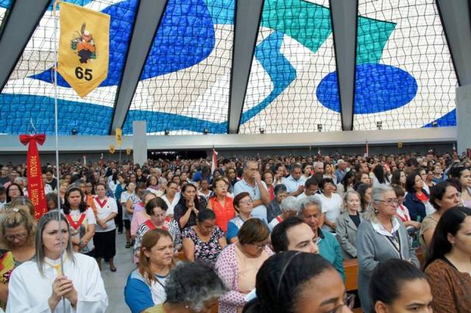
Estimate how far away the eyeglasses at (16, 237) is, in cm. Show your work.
Opposite edges: (5, 238), (27, 236)
True size ≈ 22.9 cm
Size in pixels = √((27 - 5)² + (238 - 236)²) = 22 px
Focal length ≈ 420 px
Distance from the camera = focal length · true size / size in pixels = 420 · 22.9 / 22 = 437.2 cm
